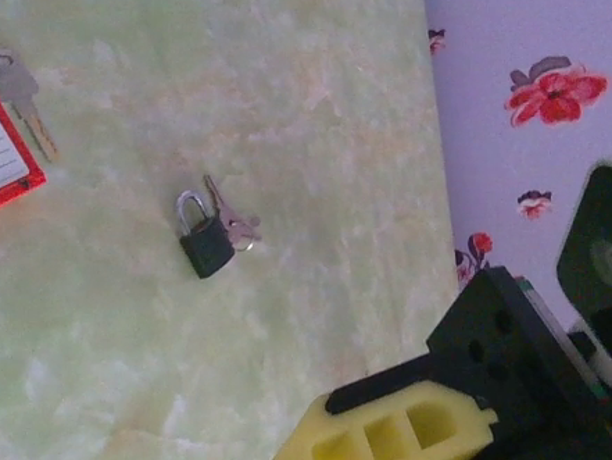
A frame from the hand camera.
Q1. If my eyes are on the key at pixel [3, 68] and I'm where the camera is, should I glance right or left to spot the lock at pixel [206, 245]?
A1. right

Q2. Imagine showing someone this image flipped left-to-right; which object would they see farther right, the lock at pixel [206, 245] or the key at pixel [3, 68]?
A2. the key

